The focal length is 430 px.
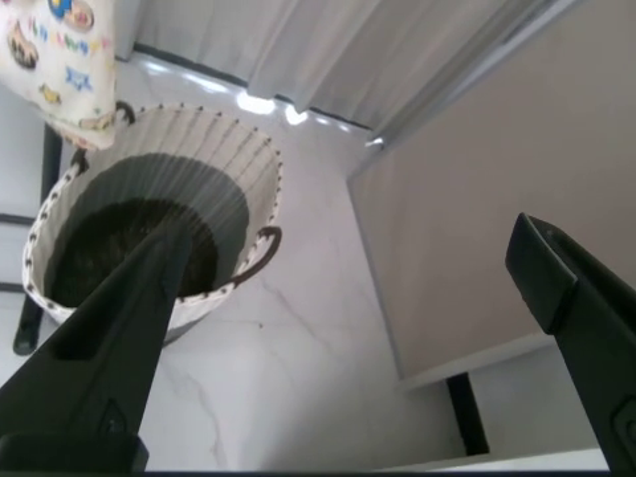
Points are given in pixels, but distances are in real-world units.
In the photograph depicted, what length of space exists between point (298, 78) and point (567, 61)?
2.925ft

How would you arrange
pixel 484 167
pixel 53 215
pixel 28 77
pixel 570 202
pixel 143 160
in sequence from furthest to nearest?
pixel 484 167, pixel 570 202, pixel 143 160, pixel 53 215, pixel 28 77

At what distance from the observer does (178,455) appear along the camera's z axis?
0.933m

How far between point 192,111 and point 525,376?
3.588ft

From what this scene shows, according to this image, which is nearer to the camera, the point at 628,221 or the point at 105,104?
the point at 105,104

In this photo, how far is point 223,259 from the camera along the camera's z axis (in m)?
1.000

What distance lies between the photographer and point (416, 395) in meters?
1.360

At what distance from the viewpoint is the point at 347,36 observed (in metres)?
1.450

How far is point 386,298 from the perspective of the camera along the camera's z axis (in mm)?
1443

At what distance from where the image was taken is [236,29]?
141.0cm

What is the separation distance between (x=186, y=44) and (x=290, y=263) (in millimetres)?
814

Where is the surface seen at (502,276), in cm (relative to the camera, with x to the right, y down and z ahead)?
(49.6, 10.1, 114.8)

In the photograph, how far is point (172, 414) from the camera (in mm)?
965

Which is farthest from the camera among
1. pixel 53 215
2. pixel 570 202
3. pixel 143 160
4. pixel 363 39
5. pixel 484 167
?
pixel 363 39

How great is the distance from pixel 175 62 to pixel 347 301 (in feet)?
3.261

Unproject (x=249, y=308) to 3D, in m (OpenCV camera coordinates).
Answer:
(-0.188, 0.191, 1.184)

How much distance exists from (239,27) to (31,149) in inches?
29.00

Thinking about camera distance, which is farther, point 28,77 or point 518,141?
point 518,141

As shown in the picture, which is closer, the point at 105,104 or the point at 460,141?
the point at 105,104

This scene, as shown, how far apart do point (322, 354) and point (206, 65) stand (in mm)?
1069

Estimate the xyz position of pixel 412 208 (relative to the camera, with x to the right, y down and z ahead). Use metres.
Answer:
(0.310, -0.098, 1.407)

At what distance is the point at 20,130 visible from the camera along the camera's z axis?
1082 millimetres

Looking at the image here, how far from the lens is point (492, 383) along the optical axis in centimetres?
127.1
